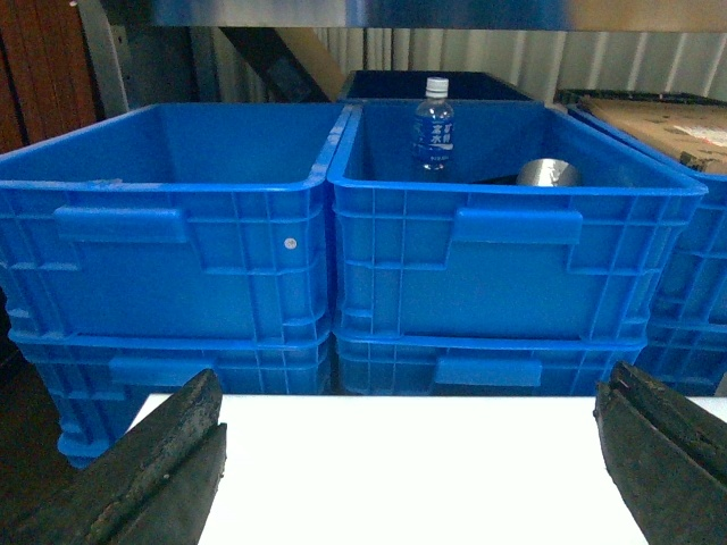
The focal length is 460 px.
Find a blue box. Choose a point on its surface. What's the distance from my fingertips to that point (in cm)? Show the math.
Where the fingertips would meet: pixel (411, 387), depth ≈ 10.0 cm
Blue box: pixel (445, 256), depth ≈ 39.9 cm
Ahead = object depth - fingertip depth = 39.9 - 10.0 = 29.9 cm
Right of the fingertips ≈ 5.6 cm
Down from the fingertips ≈ -4.7 cm
Total distance = √(ahead² + right² + down²) = √(29.9² + 5.6² + (-4.7)²) = 30.8 cm
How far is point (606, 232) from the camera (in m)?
0.387
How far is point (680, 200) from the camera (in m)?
0.373
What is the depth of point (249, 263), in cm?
39.2
